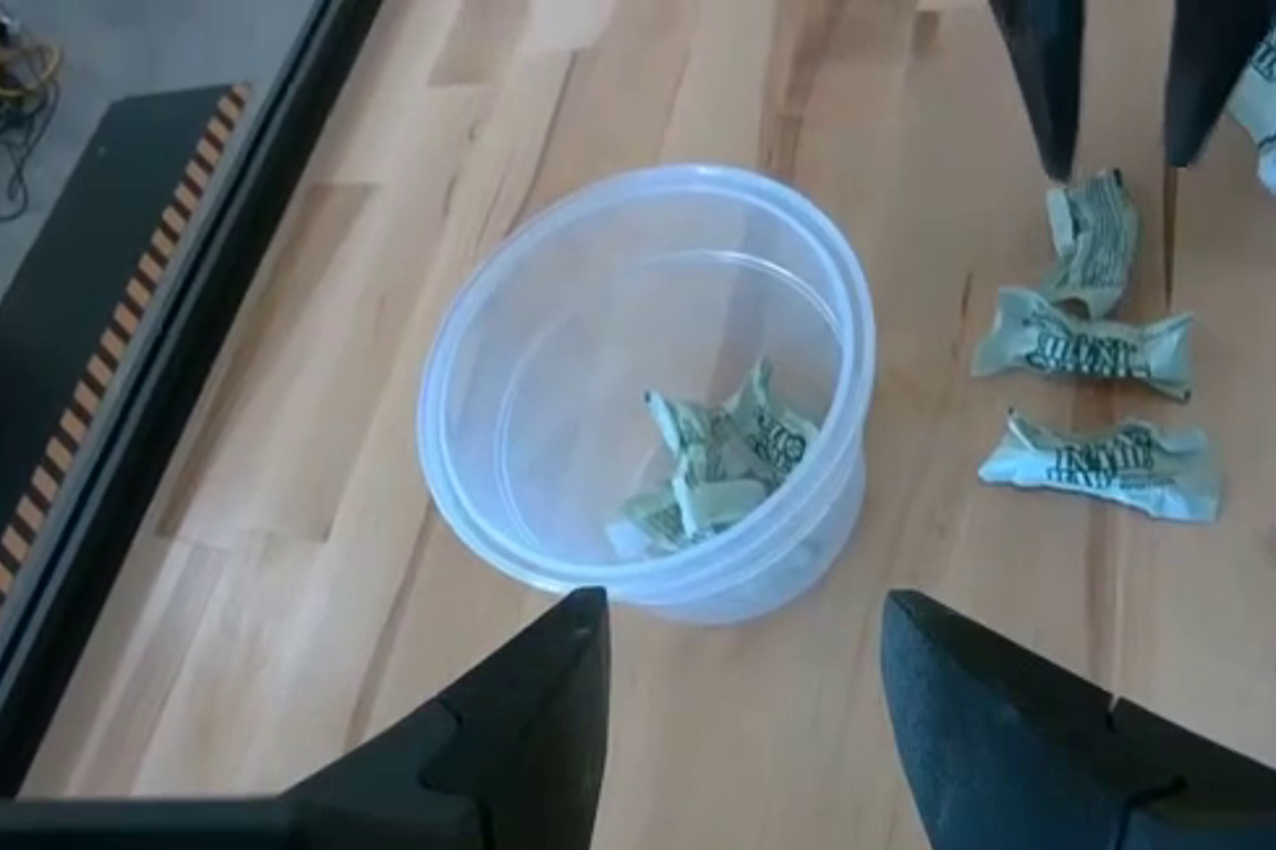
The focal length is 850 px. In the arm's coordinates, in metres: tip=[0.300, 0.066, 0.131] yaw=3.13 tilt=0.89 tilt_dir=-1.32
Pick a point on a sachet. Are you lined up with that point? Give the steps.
Sachet: at (1094, 234)
Where the gripper would land, going straight down: (862, 782)
Offset right in the picture ≈ 0.083 m
Offset up in the picture ≈ 0.142 m
Picture right, in the arm's axes = (cos(yaw), sin(yaw)) = (cos(3.13), sin(3.13)) = (-1.000, 0.012)
Picture up, in the arm's axes = (-sin(yaw), cos(yaw)) = (-0.012, -1.000)
Move = offset right × picture right + offset up × picture up = 0.083 × (-1.000, 0.012) + 0.142 × (-0.012, -1.000) = (-0.085, -0.141) m
New position = tip + move = (0.300, 0.066) + (-0.085, -0.141) = (0.215, -0.075) m
Length of the move = √((-0.085)² + (-0.141)²) = 0.165 m
Lined up (within 0.02 m)? 0.165 ≥ 0.02, so no
